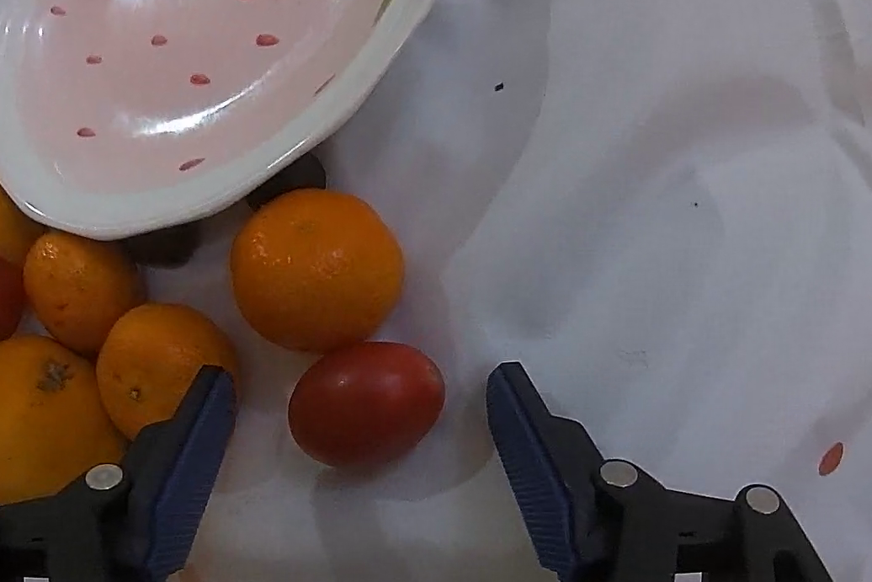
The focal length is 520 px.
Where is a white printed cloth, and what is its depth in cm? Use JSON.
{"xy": [711, 140], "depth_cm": 11.4}
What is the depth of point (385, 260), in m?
0.12
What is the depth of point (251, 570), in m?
0.13
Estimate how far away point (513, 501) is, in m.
0.11
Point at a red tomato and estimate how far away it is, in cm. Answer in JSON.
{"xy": [365, 403], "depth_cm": 11.1}
